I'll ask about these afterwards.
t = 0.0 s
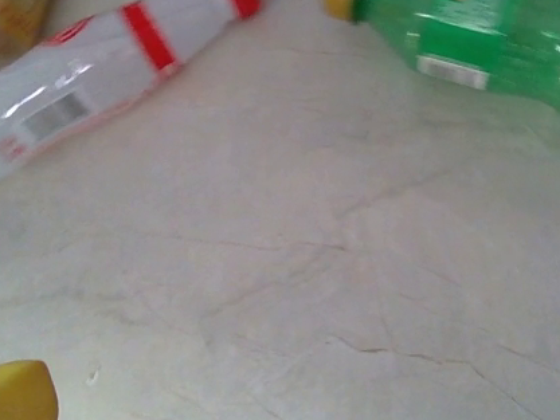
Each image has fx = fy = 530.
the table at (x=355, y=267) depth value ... 27.6 centimetres
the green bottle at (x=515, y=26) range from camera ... 22.2 centimetres
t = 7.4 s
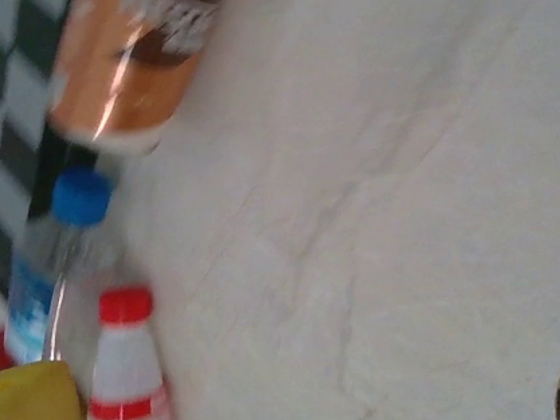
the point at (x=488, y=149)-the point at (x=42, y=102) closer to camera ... The point at (x=488, y=149)
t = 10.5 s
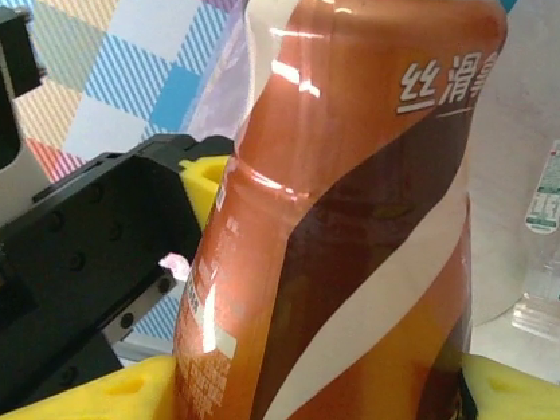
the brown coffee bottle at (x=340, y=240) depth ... 7.0 centimetres
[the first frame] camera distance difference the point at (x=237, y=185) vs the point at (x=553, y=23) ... 8.5 centimetres
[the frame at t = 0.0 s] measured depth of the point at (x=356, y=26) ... 30.4 centimetres
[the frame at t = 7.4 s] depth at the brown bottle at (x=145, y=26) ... 21.3 centimetres
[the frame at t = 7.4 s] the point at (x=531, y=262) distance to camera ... 18.7 centimetres
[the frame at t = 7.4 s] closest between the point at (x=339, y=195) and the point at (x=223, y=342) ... The point at (x=339, y=195)
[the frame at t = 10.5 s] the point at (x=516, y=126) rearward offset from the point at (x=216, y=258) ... 46.5 centimetres
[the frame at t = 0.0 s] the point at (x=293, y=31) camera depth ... 31.5 centimetres
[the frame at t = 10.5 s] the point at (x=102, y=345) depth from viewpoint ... 17.9 centimetres
